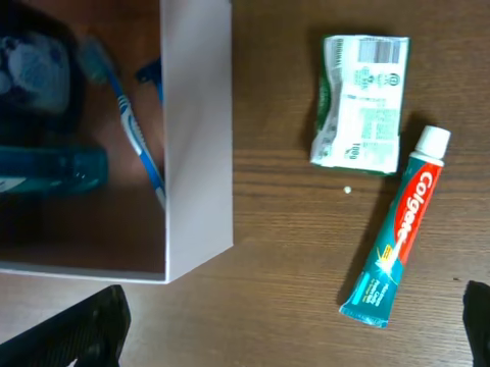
To bring the toothpaste tube within the gripper's grasp, should the gripper travel toward the camera image's left side?
no
From the wrist camera's view, on which side of the gripper, left or right, could another object sit without sharing the toothpaste tube's side?
left
